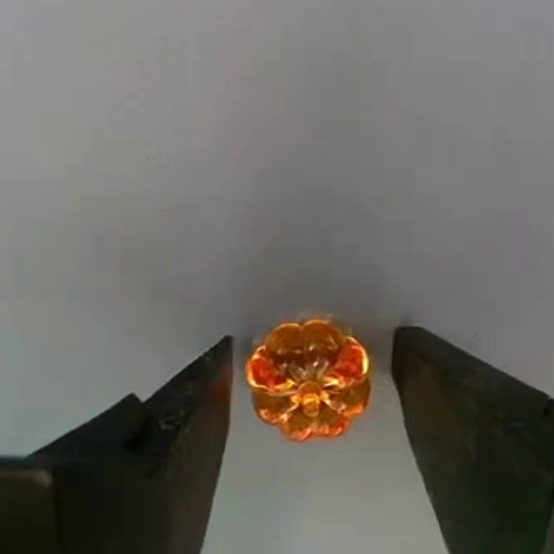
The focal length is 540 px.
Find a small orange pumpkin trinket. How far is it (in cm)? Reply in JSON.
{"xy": [306, 377], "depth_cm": 9.3}
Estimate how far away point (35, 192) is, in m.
0.094
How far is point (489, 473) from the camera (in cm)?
7.1
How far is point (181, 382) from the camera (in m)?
0.077
